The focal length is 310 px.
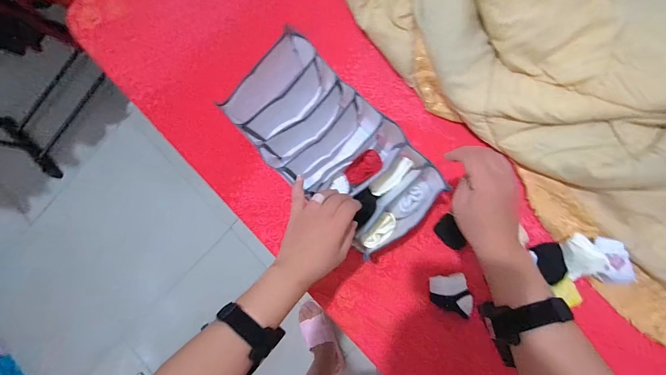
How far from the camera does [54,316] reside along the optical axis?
133.5cm

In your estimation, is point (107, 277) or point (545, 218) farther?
point (107, 277)

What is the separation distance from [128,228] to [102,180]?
28.0cm

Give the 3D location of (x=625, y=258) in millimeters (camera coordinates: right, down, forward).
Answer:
(462, 113, 477)

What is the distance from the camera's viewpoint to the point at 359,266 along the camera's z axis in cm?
57.2

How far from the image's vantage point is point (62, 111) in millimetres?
1216

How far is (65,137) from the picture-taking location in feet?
4.067

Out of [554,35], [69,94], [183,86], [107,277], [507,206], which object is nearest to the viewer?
[507,206]

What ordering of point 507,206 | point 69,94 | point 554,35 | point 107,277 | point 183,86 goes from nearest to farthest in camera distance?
point 507,206 → point 554,35 → point 183,86 → point 69,94 → point 107,277

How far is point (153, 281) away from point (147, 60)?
4.178ft

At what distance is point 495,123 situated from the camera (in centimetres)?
50.7

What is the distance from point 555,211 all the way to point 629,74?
230mm

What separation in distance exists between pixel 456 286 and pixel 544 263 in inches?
5.63

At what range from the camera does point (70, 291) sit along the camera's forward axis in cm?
139.0

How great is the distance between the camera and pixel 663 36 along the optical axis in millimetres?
453

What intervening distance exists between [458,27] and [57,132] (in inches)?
58.51

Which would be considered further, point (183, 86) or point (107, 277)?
point (107, 277)

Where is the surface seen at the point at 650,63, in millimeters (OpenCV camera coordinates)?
(471, -183, 448)

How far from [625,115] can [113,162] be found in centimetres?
166.2

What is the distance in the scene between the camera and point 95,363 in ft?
4.305

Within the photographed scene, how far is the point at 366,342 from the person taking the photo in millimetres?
555

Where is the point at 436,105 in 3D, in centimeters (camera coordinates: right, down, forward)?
(19.1, -15.0, 55.7)

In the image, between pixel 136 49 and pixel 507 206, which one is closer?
pixel 507 206
